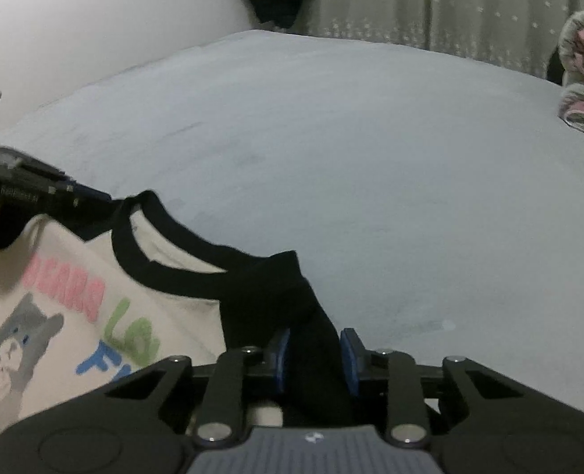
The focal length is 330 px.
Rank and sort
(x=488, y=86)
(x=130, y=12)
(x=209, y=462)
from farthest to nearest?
(x=130, y=12) → (x=488, y=86) → (x=209, y=462)

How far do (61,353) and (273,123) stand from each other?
337 millimetres

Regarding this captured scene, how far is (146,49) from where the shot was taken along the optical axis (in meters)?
1.648

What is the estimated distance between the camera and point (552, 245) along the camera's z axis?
0.635ft

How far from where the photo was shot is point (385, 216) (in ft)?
0.759

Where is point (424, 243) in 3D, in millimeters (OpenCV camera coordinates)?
(87, 3, 206)

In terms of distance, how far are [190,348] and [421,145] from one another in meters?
0.304

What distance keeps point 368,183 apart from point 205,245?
0.141 metres

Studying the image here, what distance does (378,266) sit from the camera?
19.3 centimetres

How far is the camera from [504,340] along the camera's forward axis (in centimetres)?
14.2

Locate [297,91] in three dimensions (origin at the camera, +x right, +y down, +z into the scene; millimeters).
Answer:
(7, -238, 509)

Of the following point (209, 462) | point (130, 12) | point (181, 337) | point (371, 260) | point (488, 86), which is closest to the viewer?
point (209, 462)

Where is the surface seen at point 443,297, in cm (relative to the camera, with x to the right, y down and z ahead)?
(8.4, 3.3, 17.0)

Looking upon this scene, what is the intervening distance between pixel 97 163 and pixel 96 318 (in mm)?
279

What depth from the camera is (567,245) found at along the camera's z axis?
0.192 metres

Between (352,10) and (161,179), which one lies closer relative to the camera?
(161,179)

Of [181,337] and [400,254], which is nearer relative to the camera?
[181,337]

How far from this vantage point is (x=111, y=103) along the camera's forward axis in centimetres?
63.9

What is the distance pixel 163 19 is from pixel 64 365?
217.5cm

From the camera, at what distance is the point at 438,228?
0.713 feet

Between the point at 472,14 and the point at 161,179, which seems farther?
the point at 472,14

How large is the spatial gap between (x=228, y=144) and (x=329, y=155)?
11.6 centimetres

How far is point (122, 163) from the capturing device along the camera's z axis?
34.8cm
